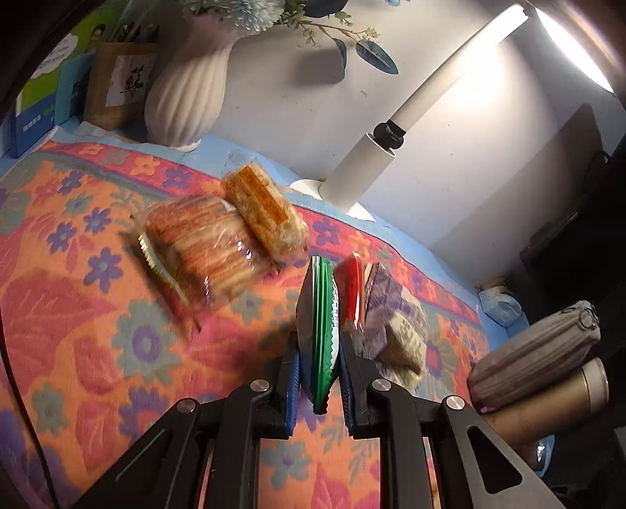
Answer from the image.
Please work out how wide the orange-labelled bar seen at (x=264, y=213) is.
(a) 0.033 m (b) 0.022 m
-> a
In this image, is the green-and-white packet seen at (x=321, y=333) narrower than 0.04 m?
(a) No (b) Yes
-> b
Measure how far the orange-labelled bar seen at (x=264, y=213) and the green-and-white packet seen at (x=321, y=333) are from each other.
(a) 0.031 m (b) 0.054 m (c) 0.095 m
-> c
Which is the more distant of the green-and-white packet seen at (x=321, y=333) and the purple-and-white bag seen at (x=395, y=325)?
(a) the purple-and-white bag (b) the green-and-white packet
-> a
